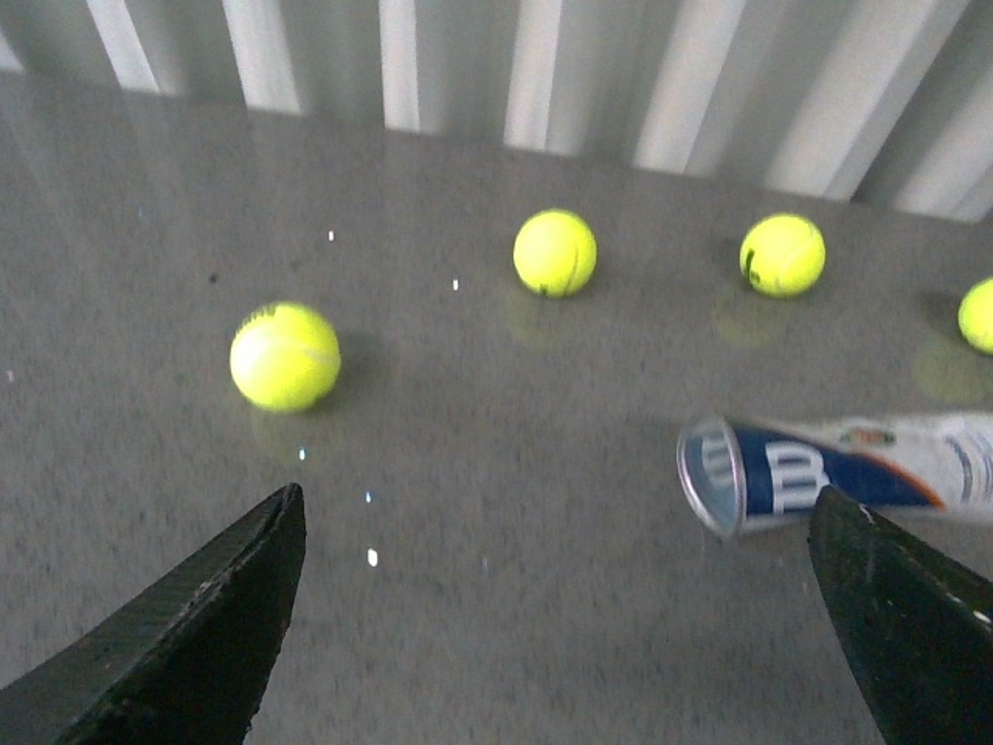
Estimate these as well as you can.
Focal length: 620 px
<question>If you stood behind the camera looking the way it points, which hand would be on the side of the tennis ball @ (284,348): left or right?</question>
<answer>left</answer>
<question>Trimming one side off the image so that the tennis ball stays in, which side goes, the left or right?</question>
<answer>right</answer>
